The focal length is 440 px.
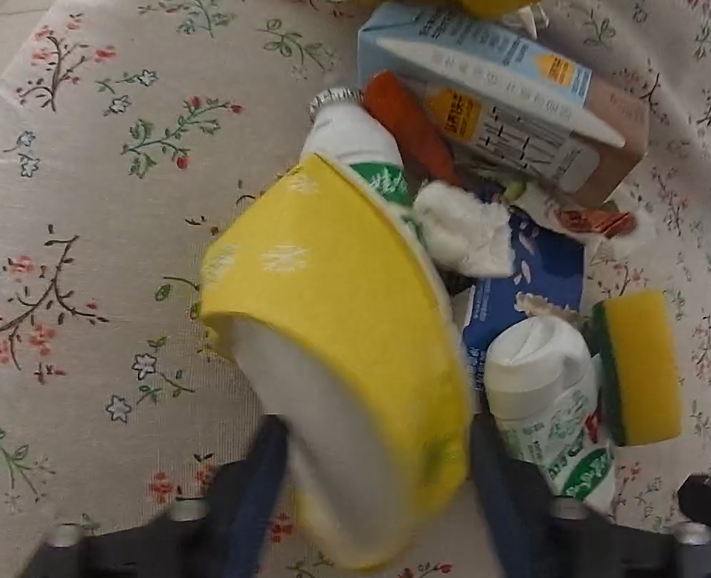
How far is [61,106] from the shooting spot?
6.06 inches

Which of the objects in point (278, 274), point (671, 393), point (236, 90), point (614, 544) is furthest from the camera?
point (236, 90)

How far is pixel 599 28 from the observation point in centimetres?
19.8

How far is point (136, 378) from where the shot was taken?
0.474 ft

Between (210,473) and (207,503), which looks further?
(210,473)

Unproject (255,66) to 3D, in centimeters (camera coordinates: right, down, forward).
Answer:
(-5.0, -10.8, 19.0)

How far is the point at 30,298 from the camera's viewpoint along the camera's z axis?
136mm

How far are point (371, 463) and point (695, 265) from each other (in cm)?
32.9

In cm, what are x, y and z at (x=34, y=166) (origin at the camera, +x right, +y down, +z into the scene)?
(-13.9, -5.5, 14.5)

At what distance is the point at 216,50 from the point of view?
0.18 metres

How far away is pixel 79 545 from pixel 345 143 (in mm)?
151

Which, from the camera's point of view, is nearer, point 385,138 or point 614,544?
point 614,544

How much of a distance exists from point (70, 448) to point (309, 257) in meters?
0.12

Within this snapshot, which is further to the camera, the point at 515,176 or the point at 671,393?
the point at 515,176

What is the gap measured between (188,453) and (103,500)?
40 millimetres

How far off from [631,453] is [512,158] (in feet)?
0.61

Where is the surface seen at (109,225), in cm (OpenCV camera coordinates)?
(-9.8, -2.6, 15.3)

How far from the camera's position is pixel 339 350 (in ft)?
0.33

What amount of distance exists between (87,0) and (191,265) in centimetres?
17.3

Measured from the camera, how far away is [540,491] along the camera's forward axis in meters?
0.08

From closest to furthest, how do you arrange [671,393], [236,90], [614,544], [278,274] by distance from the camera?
1. [614,544]
2. [278,274]
3. [671,393]
4. [236,90]

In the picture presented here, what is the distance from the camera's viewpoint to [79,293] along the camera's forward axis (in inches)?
5.65

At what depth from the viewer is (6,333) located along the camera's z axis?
5.10 inches
